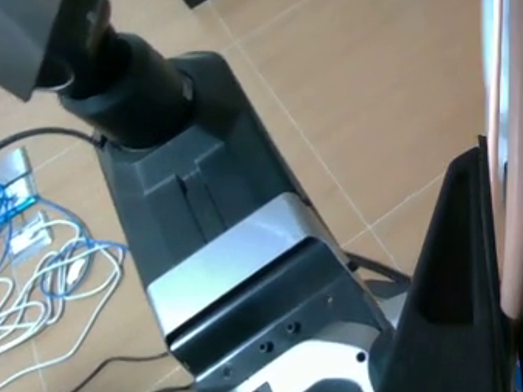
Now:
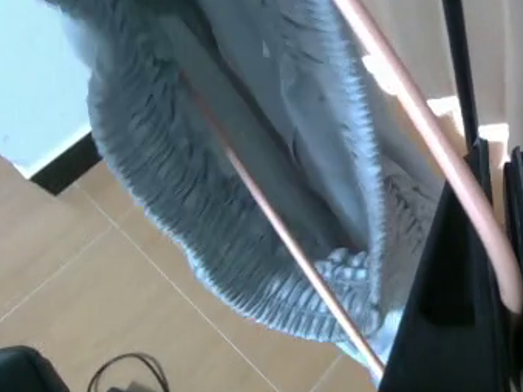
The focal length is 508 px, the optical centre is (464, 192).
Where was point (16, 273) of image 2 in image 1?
hidden
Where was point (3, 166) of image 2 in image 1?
out of view
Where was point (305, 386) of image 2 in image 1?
[380, 213]
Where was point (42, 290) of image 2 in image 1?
hidden
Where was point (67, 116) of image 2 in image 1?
out of view
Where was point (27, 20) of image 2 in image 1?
out of view
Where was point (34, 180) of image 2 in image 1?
out of view
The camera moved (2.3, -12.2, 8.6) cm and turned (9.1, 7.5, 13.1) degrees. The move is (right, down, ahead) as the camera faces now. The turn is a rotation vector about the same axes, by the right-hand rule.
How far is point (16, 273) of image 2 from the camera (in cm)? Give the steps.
Same point in image 1: hidden, so can't triangulate
Depth by eye ≈ 148.6 cm
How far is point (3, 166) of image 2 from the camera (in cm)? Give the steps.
Same point in image 1: out of view, so can't triangulate
Depth by eye ≈ 173.9 cm
